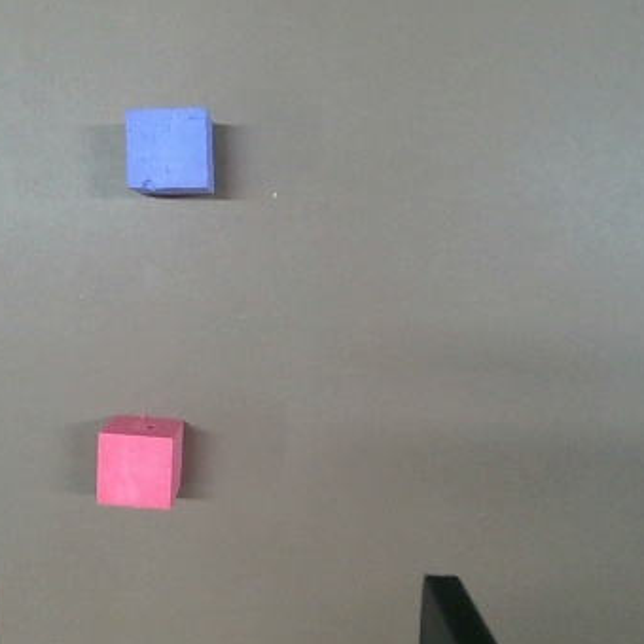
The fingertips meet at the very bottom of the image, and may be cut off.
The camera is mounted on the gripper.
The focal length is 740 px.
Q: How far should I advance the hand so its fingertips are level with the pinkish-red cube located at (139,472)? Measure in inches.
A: Around 16.2 in to go.
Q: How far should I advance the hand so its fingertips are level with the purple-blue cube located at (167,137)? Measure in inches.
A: Around 15.9 in to go.
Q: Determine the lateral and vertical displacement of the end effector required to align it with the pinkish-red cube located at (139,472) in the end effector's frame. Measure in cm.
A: It's 8.0 cm to the left and 7.9 cm down in the gripper's frame.
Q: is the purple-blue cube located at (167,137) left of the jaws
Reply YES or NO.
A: YES
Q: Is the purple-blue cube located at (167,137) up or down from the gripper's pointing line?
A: It's up.
